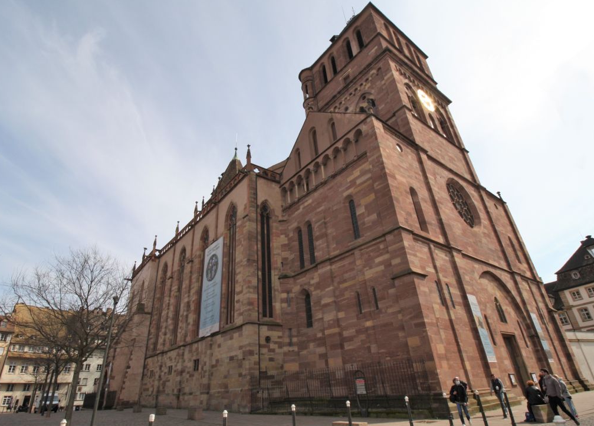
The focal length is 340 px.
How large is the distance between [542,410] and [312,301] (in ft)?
31.5

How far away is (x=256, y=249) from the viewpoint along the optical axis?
64.9 feet

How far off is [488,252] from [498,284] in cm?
183

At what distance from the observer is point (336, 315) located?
1493cm

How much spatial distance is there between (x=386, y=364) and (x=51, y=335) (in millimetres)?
15355

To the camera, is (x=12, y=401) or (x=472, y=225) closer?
(x=472, y=225)

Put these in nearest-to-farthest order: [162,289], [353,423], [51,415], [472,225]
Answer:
[353,423] < [472,225] < [51,415] < [162,289]

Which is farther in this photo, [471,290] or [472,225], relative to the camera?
[472,225]

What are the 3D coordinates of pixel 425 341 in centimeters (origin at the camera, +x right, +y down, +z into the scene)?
(424, 425, 1131)

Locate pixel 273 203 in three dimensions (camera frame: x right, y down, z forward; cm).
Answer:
(-152, -59, 2207)

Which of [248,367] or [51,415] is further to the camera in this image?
[51,415]

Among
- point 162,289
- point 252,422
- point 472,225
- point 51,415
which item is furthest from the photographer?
point 162,289

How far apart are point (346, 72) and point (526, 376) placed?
908 inches

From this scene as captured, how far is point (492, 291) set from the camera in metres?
16.8

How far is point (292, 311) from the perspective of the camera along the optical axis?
1773 cm

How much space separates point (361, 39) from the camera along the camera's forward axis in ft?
94.2

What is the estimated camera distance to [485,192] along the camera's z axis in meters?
22.5

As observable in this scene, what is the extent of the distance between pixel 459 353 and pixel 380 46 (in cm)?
2130

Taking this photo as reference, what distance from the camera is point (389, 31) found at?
2854 centimetres

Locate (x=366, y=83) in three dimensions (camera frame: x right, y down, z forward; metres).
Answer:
(5.02, -9.34, 24.80)

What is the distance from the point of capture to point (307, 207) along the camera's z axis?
19.6 meters

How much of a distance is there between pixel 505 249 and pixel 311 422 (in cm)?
1545

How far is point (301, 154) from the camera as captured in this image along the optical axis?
21.9 metres
